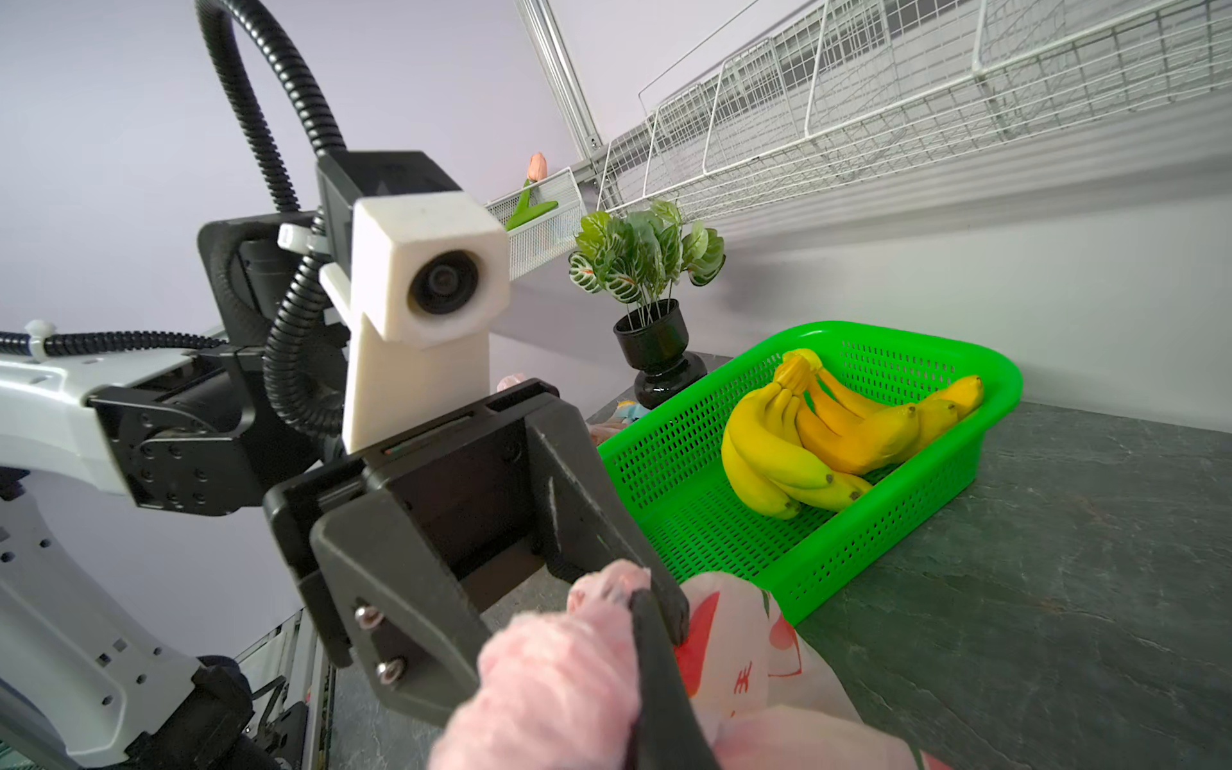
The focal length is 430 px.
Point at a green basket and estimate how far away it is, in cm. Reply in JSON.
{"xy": [934, 507], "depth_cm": 35.2}
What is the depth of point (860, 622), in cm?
32.1
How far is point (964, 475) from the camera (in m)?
0.354
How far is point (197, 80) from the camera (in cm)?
53.4
